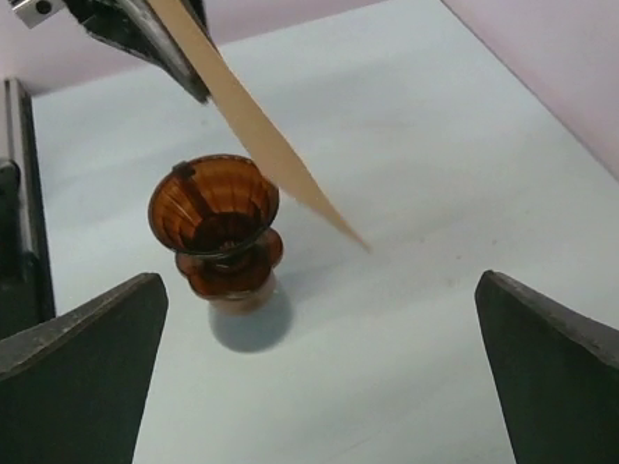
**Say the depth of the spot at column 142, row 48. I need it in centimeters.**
Roughly 20.0 cm.

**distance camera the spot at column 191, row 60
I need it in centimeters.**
16.8 cm, roughly.

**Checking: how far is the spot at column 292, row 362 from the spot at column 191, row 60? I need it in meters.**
Estimated: 0.448 m.

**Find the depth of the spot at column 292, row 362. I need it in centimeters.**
Its depth is about 57.3 cm.

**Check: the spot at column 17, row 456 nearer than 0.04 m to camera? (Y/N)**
N

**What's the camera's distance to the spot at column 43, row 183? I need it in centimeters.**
Roughly 74.9 cm from the viewpoint.

